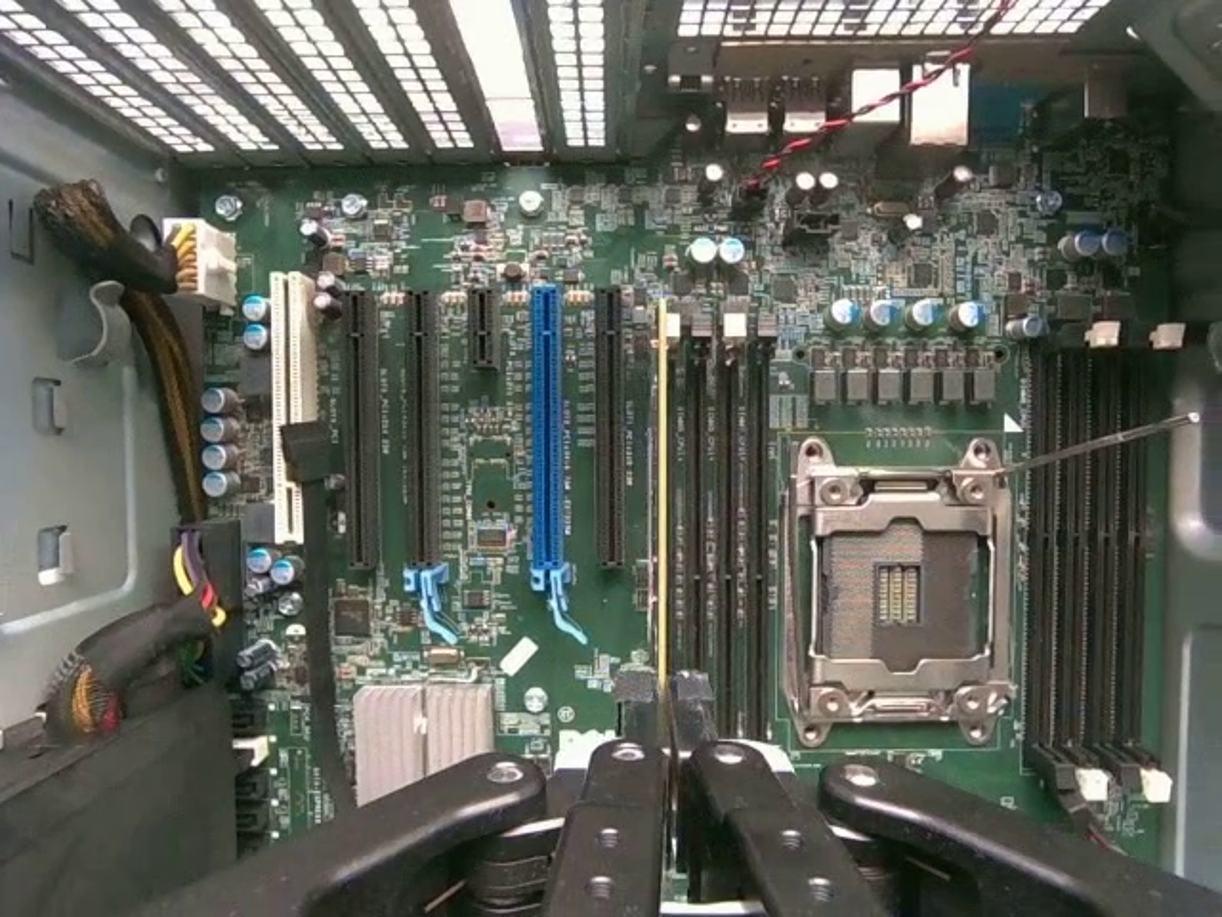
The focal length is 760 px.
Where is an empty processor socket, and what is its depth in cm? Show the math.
Location: (904, 583)
Opposite edges: (897, 469), (897, 721)
Apparent span = 721 − 469 = 252 px
Real span ≈ 8.3 cm
Depth = focal length × real span ÷ apparent span = 760 × 8.3 ÷ 252 = 25.0 cm
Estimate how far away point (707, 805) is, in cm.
9.8
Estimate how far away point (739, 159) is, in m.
0.24
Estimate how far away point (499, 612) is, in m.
0.25
